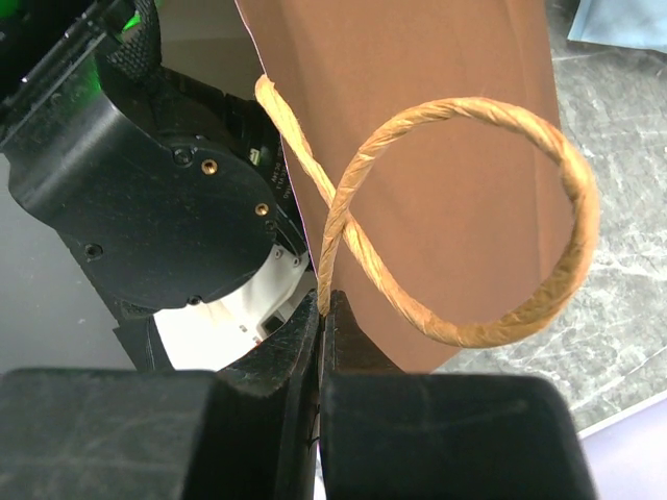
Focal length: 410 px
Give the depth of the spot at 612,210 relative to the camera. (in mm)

429 mm

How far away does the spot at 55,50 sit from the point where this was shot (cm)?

13.4 cm

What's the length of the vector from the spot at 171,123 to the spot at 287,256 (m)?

0.117 m

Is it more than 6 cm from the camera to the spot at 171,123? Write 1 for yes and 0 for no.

1

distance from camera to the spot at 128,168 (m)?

0.104 m

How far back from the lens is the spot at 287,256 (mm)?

224 mm

